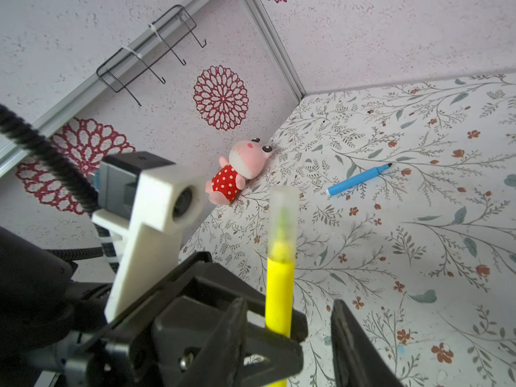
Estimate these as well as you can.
**Can you tell me how I should move the hand, sideways, vertically and forward or back, to get to the pen cap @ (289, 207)? Answer in a sentence.**
The three-part move needed to put the fingertips on the pen cap is 0.2 cm right, 3.1 cm up and 3.1 cm forward.

**What's the sideways correction so the jaws line up with the blue pen @ (369, 173)? Answer in a sentence.**
To be in line with the blue pen @ (369, 173), the fingertips should slide 14.7 cm right.

**what depth is the yellow pen @ (283, 301) at
Answer in a sentence.**
The yellow pen @ (283, 301) appears at a camera distance of 11.6 cm.

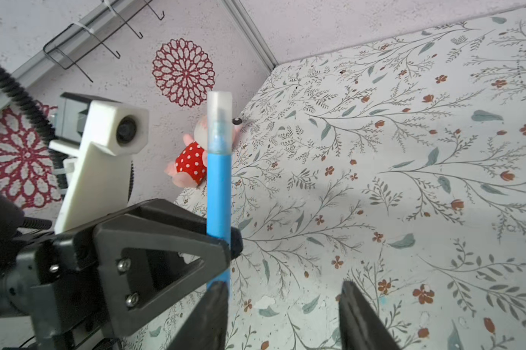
**Can you tell me how I should move the hand, sideways, vertically and forward or back, to get to the blue pen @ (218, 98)? Answer in a sentence.**
The three-part move needed to put the fingertips on the blue pen is 3.6 cm left, 4.5 cm up and 8.7 cm forward.

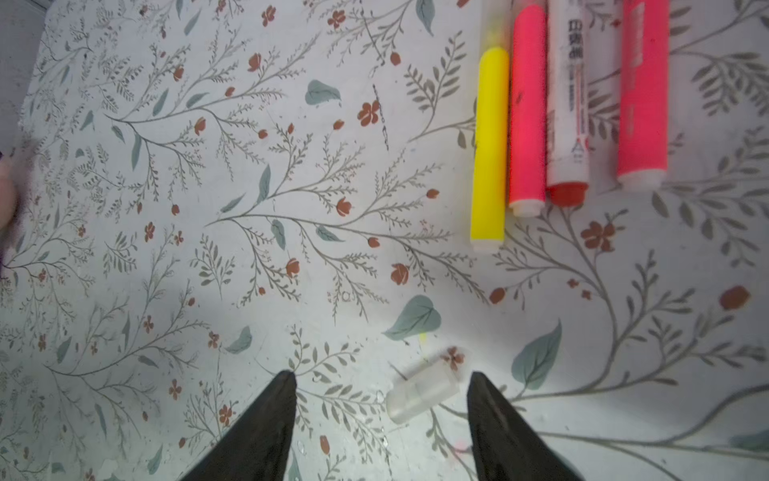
**Can you tell me how I should move the hand, sideways, vertically and forward or back, to get to the yellow pen @ (490, 203)? Answer in a sentence.**
The three-part move needed to put the fingertips on the yellow pen @ (490, 203) is 5.4 cm right, 4.2 cm up and 6.0 cm forward.

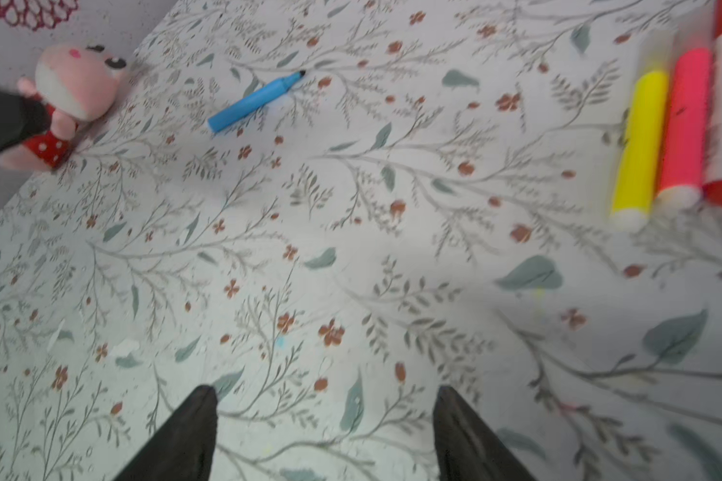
**Can you tell me how I should move the hand, sideways, vertically and forward or back, to get to the blue pen @ (278, 87)? Answer in a sentence.**
The three-part move needed to put the fingertips on the blue pen @ (278, 87) is 4.5 cm left, 5.0 cm up and 30.3 cm forward.

